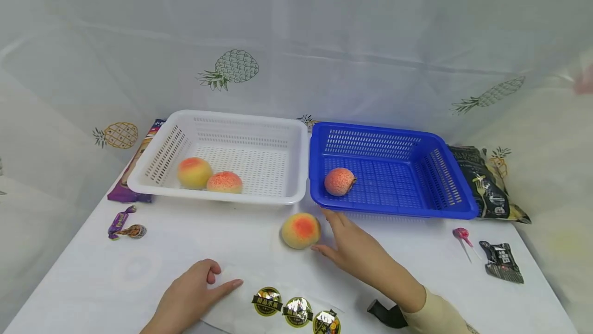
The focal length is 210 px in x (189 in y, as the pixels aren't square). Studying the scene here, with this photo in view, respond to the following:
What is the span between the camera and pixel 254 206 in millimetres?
494

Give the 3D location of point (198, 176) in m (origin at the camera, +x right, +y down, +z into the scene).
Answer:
(-0.219, 0.024, 0.474)

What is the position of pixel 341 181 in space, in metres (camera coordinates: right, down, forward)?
(0.105, 0.037, 0.483)

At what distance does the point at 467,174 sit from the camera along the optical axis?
540 mm

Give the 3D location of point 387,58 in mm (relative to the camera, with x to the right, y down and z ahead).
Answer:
(185, -242, 425)

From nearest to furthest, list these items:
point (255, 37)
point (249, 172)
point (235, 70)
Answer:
point (255, 37) → point (235, 70) → point (249, 172)

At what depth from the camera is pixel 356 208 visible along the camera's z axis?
0.407 metres

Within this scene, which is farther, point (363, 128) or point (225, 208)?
point (363, 128)

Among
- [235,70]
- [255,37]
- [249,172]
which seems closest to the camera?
[255,37]

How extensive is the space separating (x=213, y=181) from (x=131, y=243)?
8.29 inches

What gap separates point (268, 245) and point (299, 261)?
0.244ft

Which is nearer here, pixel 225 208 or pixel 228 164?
pixel 225 208

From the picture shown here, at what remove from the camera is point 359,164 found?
605 mm

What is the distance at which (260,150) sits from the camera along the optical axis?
1.985 feet

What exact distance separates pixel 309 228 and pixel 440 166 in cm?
38.7

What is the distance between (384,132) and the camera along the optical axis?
1.896 ft

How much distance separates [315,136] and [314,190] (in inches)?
6.46

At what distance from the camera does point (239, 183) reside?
1.551ft

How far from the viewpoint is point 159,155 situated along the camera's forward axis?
0.472 metres

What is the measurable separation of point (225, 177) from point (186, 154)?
7.37 inches

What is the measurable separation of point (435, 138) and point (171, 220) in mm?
680

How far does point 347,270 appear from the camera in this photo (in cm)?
33.0

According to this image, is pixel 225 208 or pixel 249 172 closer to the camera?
pixel 225 208
